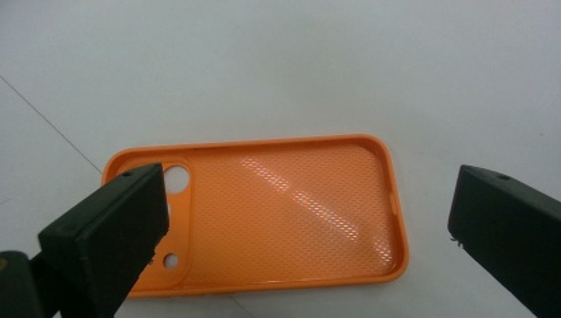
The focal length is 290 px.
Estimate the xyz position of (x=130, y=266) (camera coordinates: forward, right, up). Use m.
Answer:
(0.072, -0.037, -0.027)

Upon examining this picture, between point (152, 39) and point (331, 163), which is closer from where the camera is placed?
point (331, 163)

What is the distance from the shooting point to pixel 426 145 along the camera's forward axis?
163 mm

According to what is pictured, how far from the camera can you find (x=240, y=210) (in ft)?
0.512

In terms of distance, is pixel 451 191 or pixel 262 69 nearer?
pixel 451 191

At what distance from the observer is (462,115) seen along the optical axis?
0.552 feet

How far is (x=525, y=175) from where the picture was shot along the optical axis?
0.155 meters

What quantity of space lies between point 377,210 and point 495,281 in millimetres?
63

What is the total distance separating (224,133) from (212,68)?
0.160 ft

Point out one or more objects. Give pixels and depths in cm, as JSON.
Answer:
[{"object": "orange phone case", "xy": [265, 212], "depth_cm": 15.5}]

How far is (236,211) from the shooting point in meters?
0.156

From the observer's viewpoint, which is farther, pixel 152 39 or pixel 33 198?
pixel 152 39

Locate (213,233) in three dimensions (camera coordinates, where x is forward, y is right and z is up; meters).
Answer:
(0.152, -0.035, -0.040)

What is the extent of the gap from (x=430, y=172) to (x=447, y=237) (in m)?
0.035

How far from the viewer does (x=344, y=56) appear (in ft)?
0.614

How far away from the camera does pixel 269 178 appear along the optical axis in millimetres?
161

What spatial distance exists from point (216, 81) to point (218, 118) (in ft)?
0.090

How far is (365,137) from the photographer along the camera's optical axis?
0.527ft
